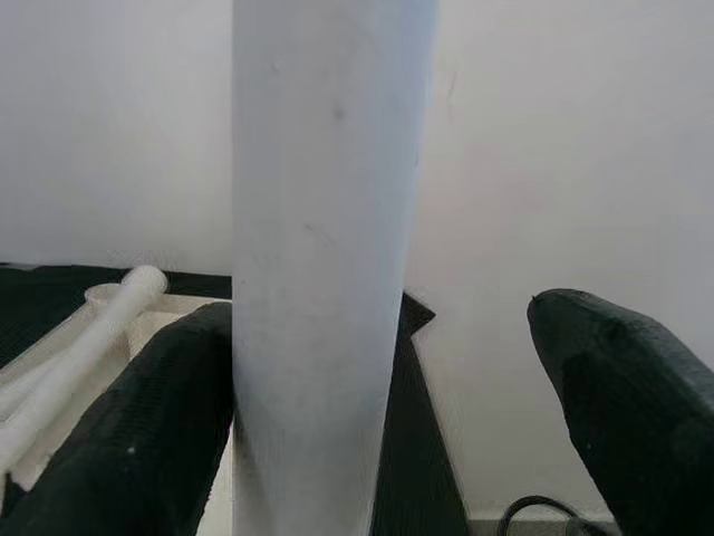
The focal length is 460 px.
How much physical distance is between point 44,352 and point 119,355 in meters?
0.079

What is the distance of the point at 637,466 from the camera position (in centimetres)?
6.5

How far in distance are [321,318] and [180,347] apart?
0.080 ft

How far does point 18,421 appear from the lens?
0.378 m

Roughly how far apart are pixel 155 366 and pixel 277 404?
0.020 meters

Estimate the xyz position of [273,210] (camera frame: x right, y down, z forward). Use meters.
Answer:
(-0.013, -0.008, 0.066)

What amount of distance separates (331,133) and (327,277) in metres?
0.021

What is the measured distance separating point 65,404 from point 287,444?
17.68 inches

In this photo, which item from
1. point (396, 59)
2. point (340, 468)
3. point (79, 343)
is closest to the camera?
point (396, 59)

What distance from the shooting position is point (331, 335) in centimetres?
7.1

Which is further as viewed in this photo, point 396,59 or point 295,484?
point 295,484

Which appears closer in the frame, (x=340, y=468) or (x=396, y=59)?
(x=396, y=59)

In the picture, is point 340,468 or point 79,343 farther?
point 79,343

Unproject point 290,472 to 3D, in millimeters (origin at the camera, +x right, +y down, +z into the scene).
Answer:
(-13, 36, 81)

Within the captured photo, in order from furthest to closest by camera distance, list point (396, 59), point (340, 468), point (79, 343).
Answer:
point (79, 343)
point (340, 468)
point (396, 59)

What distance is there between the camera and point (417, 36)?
6.1cm

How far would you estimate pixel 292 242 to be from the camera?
6.6 cm

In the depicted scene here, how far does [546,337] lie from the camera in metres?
0.093

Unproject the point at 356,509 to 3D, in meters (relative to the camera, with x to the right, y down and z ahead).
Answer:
(-0.001, 0.048, 0.090)

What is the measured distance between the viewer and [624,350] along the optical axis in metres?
0.070

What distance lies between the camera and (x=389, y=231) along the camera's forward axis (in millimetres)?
69

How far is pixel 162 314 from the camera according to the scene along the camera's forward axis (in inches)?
23.60
